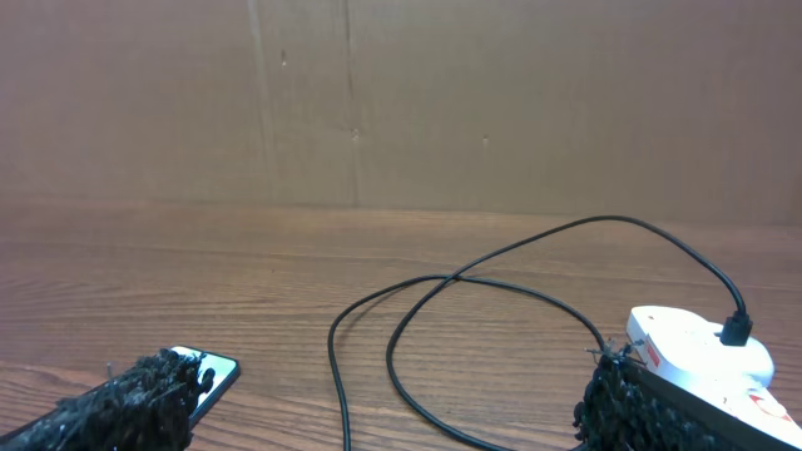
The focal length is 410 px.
**Gripper needs to face the white adapter. What's the shift across and up/down?**
21.6 centimeters right, 13.0 centimeters down

**how far ahead of the gripper tips is the white adapter along its axis**
13.1 centimeters

